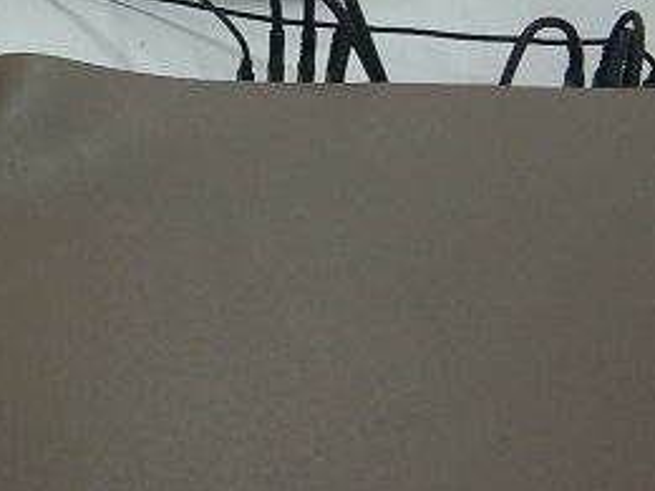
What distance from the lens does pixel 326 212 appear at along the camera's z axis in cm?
42.0

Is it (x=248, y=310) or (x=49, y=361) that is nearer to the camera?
(x=49, y=361)

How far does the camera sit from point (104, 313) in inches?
14.29

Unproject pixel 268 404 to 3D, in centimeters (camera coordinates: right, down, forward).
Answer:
(-1.8, 4.7, 35.4)

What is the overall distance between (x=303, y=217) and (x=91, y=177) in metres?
0.076

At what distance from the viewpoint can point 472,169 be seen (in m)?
0.457

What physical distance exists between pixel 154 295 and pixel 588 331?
0.144 metres

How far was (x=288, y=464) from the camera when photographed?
0.341 m

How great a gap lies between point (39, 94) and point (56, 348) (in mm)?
117

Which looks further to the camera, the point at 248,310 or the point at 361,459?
the point at 248,310

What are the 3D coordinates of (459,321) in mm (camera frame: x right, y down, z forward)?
(42, 24, 398)

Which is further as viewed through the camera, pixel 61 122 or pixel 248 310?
pixel 61 122

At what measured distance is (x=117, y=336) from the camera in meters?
0.359

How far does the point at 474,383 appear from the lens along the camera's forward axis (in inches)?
14.93

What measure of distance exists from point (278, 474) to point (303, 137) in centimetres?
15.3

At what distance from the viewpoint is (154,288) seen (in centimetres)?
37.6

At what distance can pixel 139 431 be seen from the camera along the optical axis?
1.101ft

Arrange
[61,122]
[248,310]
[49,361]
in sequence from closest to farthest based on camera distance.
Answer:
[49,361] → [248,310] → [61,122]

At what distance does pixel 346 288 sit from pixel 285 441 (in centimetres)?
6.8

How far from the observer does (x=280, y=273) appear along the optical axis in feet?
1.291

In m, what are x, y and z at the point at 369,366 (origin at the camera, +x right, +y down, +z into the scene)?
(0.012, 0.037, 0.374)

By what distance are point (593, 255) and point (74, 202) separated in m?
0.185

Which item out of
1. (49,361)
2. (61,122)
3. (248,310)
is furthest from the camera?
(61,122)
